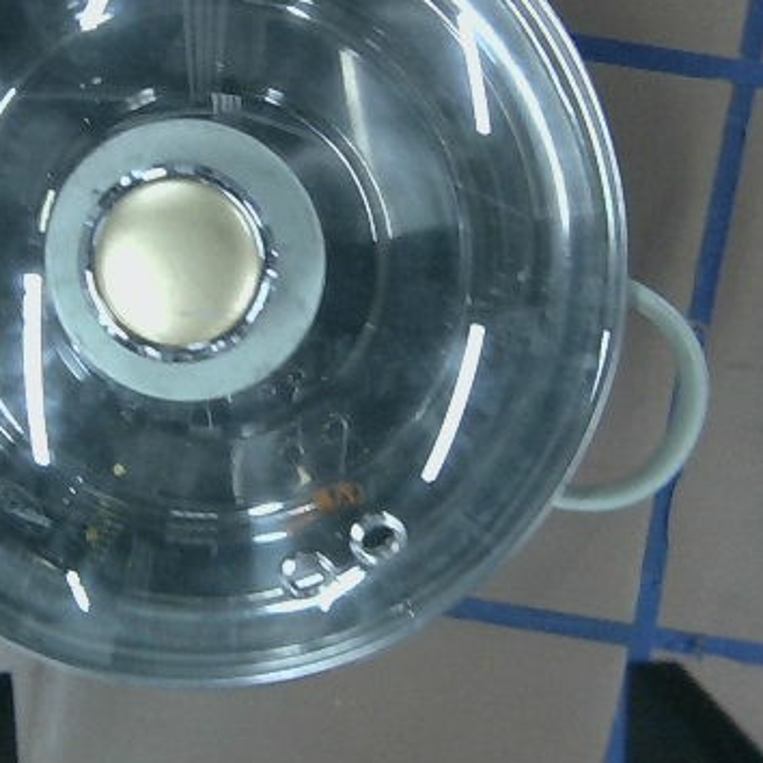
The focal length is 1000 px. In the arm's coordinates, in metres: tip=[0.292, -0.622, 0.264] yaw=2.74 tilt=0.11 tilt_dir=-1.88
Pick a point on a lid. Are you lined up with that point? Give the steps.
Lid: pixel (195, 248)
Spot straight below the gripper: (277, 460)
Offset right in the picture ≈ -0.021 m
Offset up in the picture ≈ 0.075 m
Picture right, in the arm's axes = (cos(yaw), sin(yaw)) = (cos(2.74), sin(2.74)) = (-0.920, 0.391)
Picture up, in the arm's axes = (-sin(yaw), cos(yaw)) = (-0.391, -0.920)
Move = offset right * picture right + offset up * picture up = -0.021 * (-0.920, 0.391) + 0.075 * (-0.391, -0.920) = (-0.010, -0.077) m
Target = tip + move = (0.292, -0.622) + (-0.010, -0.077) = (0.282, -0.699) m
Distance to move = sqrt((-0.010)^2 + (-0.077)^2) = 0.078 m
Lined up (within 0.02 m)? 0.078 >= 0.02, so no
